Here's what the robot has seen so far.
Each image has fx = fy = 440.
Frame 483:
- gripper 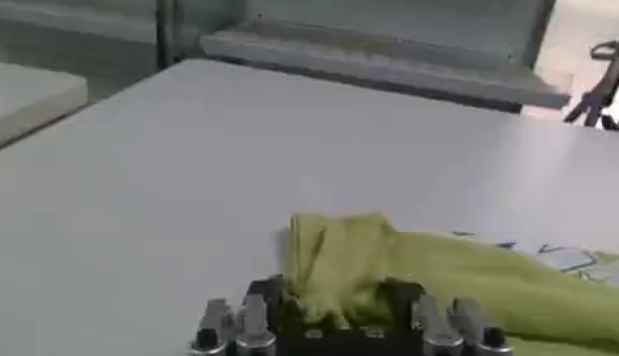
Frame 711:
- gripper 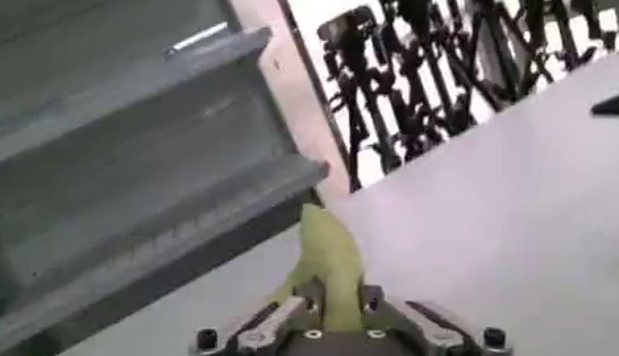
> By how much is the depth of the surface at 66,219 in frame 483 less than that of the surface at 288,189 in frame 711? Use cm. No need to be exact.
83 cm
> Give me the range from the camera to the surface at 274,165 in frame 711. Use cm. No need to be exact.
Around 132 cm
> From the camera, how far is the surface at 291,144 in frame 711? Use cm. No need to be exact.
Around 144 cm
